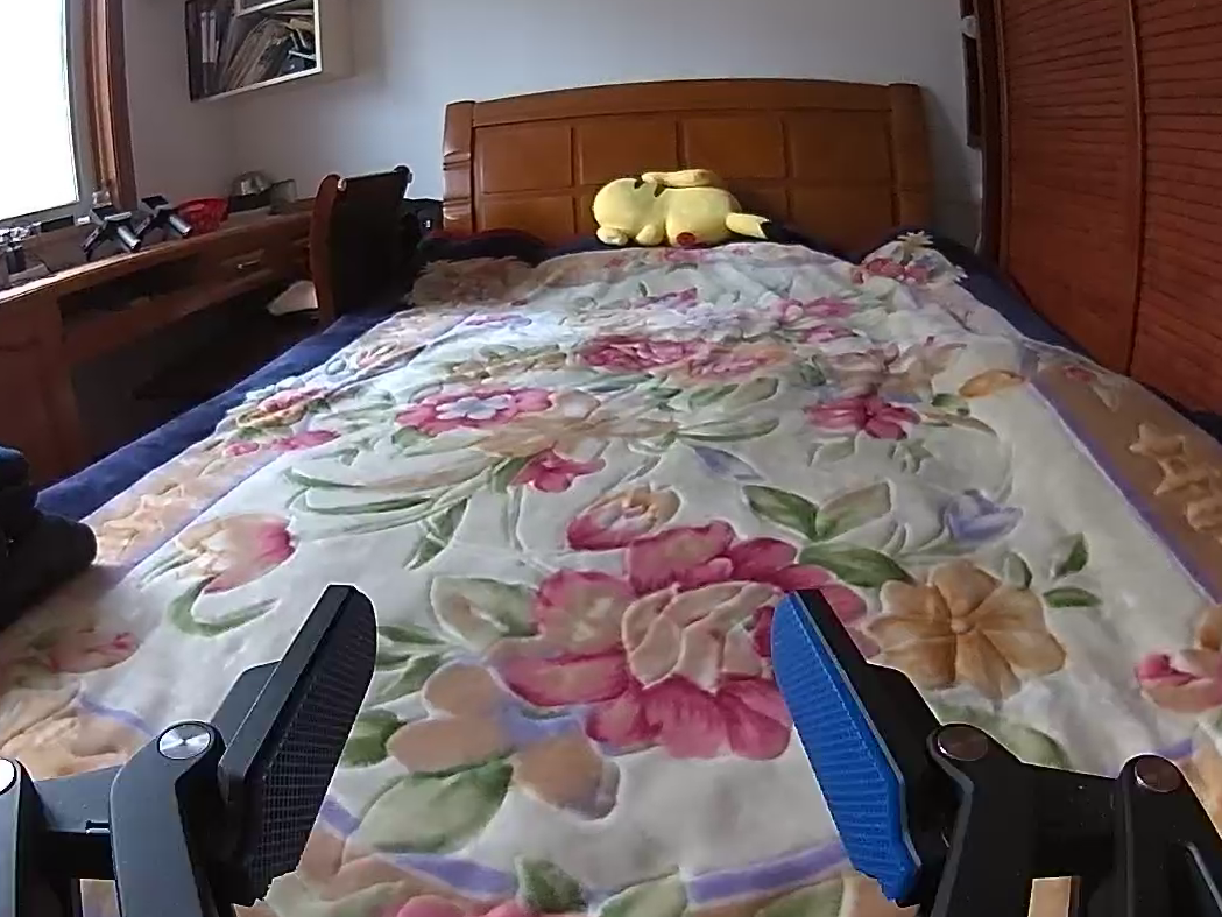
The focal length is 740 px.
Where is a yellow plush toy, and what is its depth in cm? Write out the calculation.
Position in the image: (659, 206)
Edge pixels: (594, 213), (738, 205)
Span in pixels = sqrt((738 - 594)^2 + (213 - 205)^2) = 144 px
Physical span ≈ 33.7 cm
Distance = focal length * physical span / span in pixels = 740 * 33.7 / 144 = 173.2 cm
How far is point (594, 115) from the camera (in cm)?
176.1
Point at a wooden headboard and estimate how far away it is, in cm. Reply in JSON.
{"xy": [834, 159], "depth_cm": 164.7}
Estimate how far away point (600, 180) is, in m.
1.782
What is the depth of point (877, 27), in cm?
155.8
